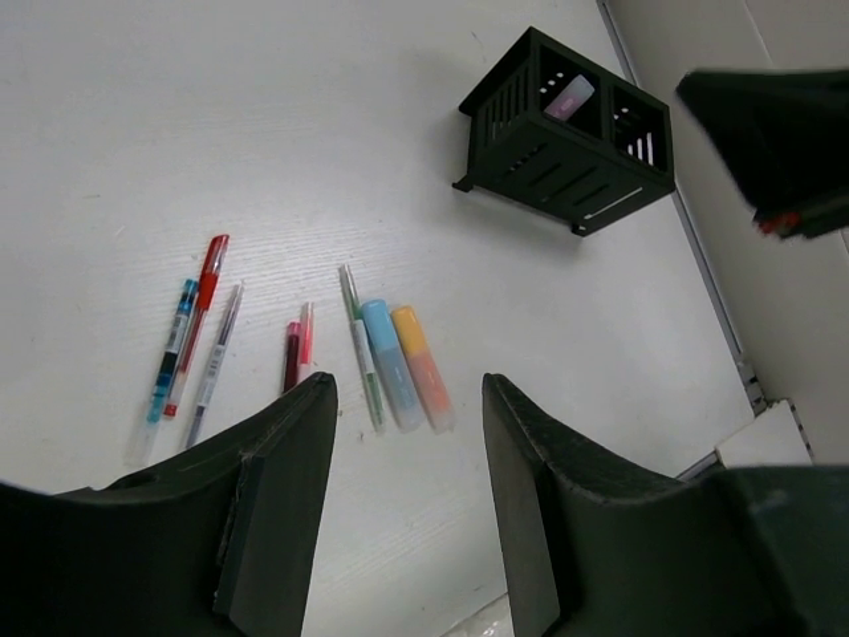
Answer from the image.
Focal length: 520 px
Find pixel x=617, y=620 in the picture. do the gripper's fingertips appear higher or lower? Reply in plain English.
The gripper's fingertips are higher in the picture.
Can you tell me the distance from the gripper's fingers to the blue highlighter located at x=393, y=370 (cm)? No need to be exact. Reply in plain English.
Straight-line range from the fingertips to the blue highlighter located at x=393, y=370: 31 centimeters.
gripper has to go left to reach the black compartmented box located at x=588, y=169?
No
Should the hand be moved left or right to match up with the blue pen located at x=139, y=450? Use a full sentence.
For alignment with the blue pen located at x=139, y=450, the direction of travel is left.
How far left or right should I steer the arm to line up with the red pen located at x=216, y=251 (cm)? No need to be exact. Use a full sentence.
Measured left/right from the fingertips, the red pen located at x=216, y=251 sits 16 centimeters to the left.
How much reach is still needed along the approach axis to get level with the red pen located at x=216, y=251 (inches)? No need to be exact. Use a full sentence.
Along the gripper's pointing direction, the red pen located at x=216, y=251 lies ahead of the fingertips by 9 inches.
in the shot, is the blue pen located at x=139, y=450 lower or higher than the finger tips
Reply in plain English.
In the shot, the blue pen located at x=139, y=450 appears lower than the finger tips.
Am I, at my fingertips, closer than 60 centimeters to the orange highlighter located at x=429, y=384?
Yes
